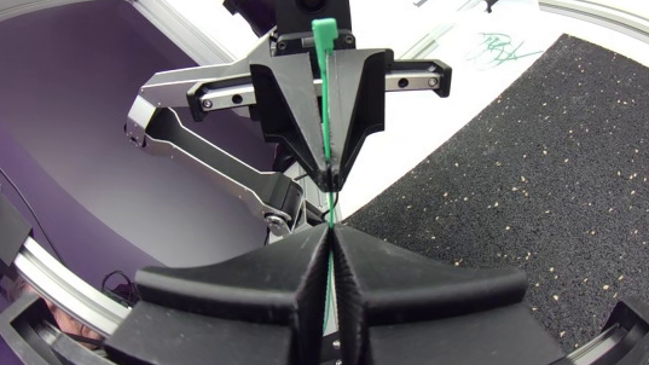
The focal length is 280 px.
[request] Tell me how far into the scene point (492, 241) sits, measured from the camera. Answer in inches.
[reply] 11.1 inches
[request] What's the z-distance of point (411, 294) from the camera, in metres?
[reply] 0.040 metres
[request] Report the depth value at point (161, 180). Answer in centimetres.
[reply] 144.4 centimetres
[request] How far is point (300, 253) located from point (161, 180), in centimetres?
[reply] 168.2 centimetres
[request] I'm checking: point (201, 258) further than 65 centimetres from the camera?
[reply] yes
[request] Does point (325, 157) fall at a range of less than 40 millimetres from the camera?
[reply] no
